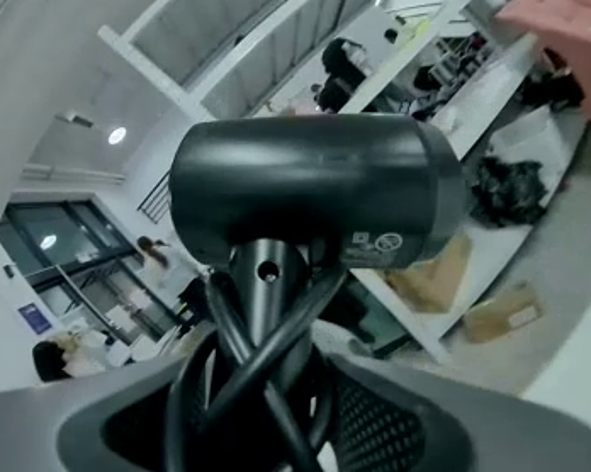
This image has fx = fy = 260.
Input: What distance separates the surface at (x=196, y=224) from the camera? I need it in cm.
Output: about 10.7cm
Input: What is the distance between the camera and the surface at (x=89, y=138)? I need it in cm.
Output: about 451.7cm
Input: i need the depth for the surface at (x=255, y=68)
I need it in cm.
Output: about 96.0cm
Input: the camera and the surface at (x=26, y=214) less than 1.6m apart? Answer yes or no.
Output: no
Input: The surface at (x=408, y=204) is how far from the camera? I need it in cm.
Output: about 10.6cm
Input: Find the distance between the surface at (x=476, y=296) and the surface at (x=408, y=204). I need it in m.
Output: about 1.083m
